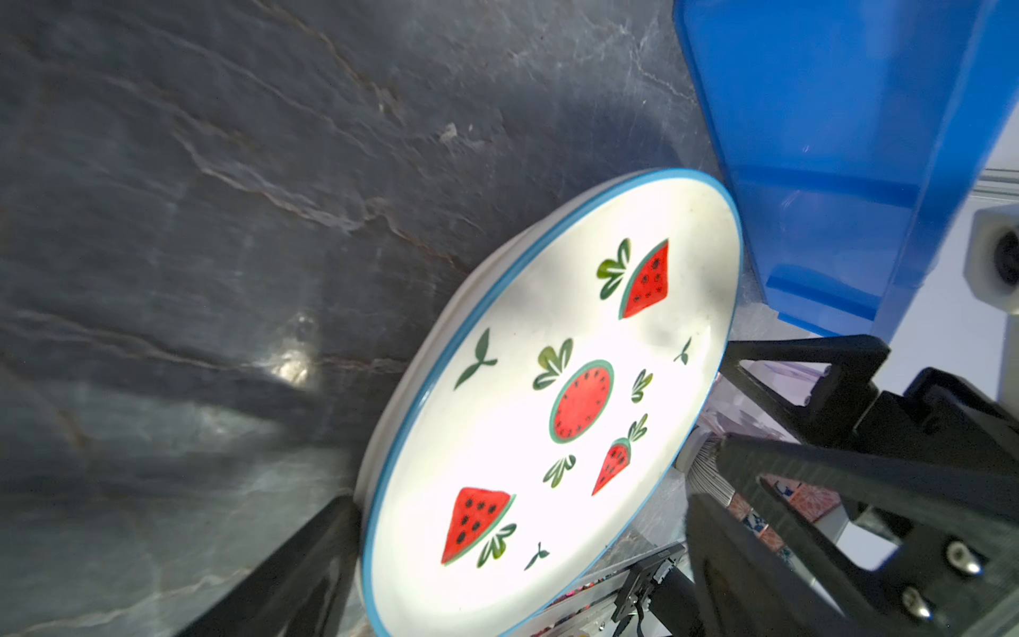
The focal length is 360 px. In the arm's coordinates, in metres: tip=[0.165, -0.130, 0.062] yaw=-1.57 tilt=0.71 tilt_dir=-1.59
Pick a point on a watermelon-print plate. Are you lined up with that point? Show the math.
Watermelon-print plate: at (539, 416)
Going straight down, the gripper lands at: (451, 450)
Error right in the image ≈ 0.041 m
Error up in the image ≈ -0.012 m (measured parallel to the ground, though from here the point appears above the landing spot)
Image right, in the arm's axes = (cos(yaw), sin(yaw)) = (cos(-1.57), sin(-1.57)) = (0.001, -1.000)
Image up, in the arm's axes = (-sin(yaw), cos(yaw)) = (1.000, 0.001)
Move = error right × image right + error up × image up = 0.041 × (0.001, -1.000) + (-0.012) × (1.000, 0.001) = (-0.012, -0.041) m
Goal = tip + move = (0.165, -0.130) + (-0.012, -0.041) = (0.153, -0.171) m
Distance to move = √((-0.012)² + (-0.041)²) = 0.043 m
Lined up (within 0.02 m)? 0.043 ≥ 0.02, so no
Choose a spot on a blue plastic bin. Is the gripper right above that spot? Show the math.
Blue plastic bin: at (857, 98)
Going straight down, the gripper lands at: (451, 450)
Error right in the image ≈ 0.149 m
Error up in the image ≈ 0.094 m
Image right, in the arm's axes = (cos(yaw), sin(yaw)) = (cos(-1.57), sin(-1.57)) = (0.001, -1.000)
Image up, in the arm's axes = (-sin(yaw), cos(yaw)) = (1.000, 0.001)
Move = error right × image right + error up × image up = 0.149 × (0.001, -1.000) + 0.094 × (1.000, 0.001) = (0.094, -0.149) m
Goal = tip + move = (0.165, -0.130) + (0.094, -0.149) = (0.259, -0.279) m
Distance to move = √(0.094² + (-0.149)²) = 0.176 m
Lined up (within 0.02 m)? 0.176 ≥ 0.02, so no
